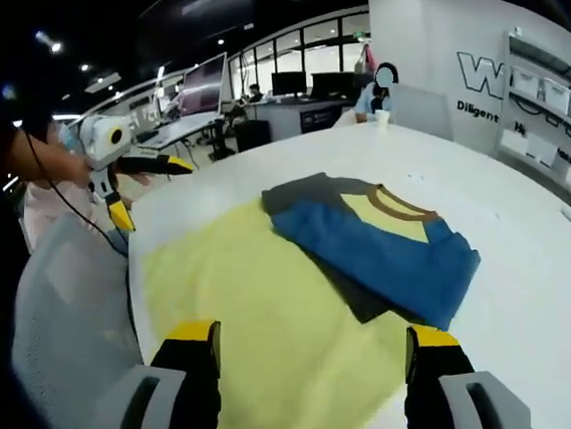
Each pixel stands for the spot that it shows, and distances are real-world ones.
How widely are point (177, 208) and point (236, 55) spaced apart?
6.693 m

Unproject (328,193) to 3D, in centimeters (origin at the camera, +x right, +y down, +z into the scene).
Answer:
(7.8, -3.9, 38.0)

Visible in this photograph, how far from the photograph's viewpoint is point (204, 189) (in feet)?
1.579

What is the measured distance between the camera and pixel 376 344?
0.156m

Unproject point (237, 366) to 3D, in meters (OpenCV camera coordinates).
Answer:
(-0.049, 0.139, 0.158)

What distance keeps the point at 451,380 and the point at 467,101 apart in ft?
8.900

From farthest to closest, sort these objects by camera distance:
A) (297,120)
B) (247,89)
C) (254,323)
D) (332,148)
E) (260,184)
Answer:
(247,89), (297,120), (332,148), (260,184), (254,323)

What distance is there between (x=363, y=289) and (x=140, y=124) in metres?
6.560

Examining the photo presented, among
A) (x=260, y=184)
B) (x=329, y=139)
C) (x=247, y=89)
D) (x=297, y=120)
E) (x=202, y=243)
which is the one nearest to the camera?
(x=202, y=243)

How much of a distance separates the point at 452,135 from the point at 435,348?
1446 millimetres

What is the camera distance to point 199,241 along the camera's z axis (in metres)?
0.317

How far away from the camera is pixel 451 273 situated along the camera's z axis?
18.4 cm

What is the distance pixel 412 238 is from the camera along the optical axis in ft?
0.857

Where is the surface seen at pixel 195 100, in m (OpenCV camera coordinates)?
(-0.378, -0.464, 0.723)

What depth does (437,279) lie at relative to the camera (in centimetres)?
18.4

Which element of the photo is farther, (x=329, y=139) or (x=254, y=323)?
(x=329, y=139)

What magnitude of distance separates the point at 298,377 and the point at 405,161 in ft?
1.861

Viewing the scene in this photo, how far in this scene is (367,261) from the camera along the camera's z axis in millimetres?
231

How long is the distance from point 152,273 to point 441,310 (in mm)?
378

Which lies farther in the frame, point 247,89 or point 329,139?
point 247,89

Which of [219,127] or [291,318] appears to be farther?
[219,127]

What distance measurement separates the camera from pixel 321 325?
0.607 ft

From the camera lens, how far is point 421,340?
6.8cm
